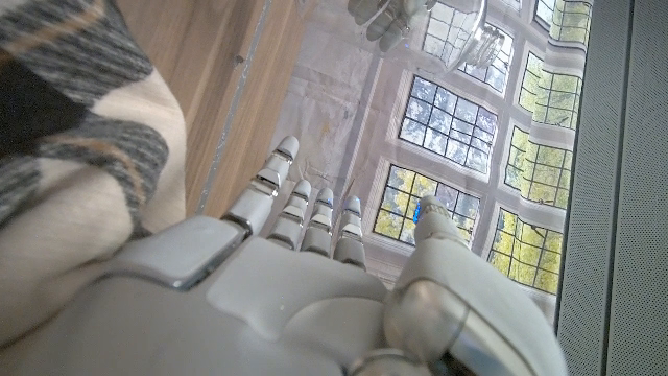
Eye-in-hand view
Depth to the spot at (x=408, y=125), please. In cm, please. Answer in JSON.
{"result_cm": 59.5}
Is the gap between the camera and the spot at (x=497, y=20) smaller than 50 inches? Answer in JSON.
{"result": true}
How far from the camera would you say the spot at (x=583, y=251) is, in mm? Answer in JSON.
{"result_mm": 1058}
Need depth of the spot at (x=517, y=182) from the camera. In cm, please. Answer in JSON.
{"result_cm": 66.0}
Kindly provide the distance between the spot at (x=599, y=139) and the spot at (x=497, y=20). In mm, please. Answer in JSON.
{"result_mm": 888}
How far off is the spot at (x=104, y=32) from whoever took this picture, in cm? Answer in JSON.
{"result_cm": 9.7}
